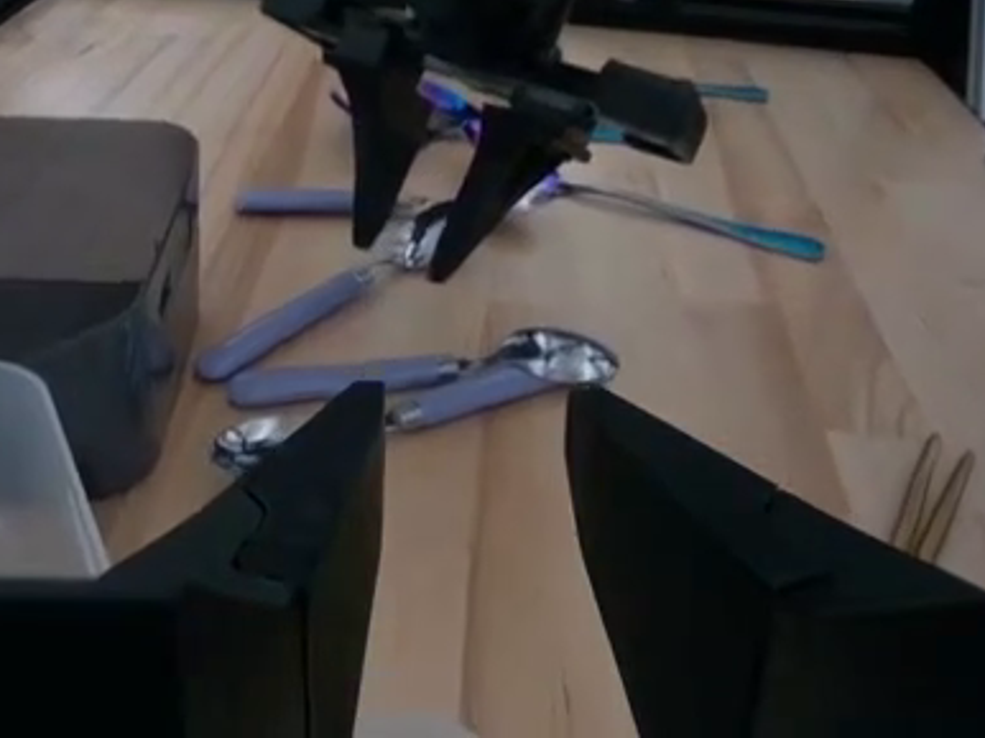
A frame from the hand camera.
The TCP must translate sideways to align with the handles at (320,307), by 5cm to the left.
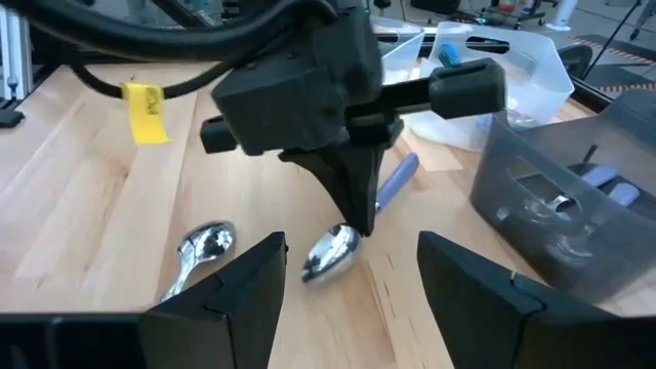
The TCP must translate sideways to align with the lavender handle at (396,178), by 5cm to the right.
